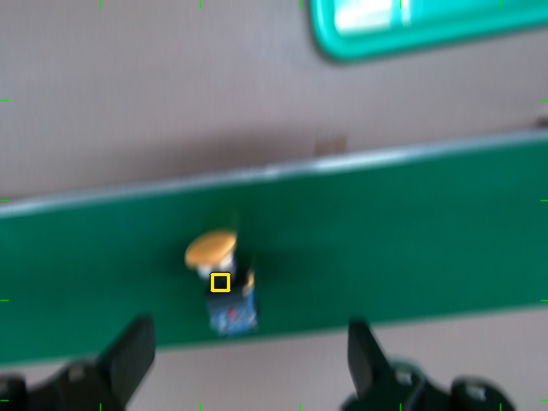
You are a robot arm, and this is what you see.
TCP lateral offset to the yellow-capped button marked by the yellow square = 3.0 centimeters to the left
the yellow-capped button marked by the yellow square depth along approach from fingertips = 8.6 centimeters
